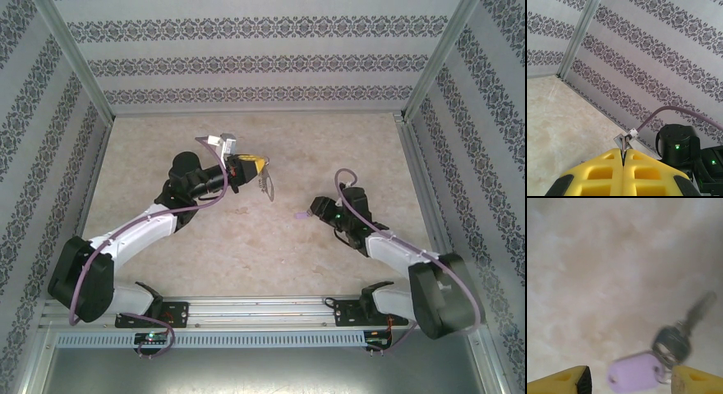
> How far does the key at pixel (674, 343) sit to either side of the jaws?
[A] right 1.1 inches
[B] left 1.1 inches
A
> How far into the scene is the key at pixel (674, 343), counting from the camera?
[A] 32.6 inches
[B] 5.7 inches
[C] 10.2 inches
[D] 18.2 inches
B
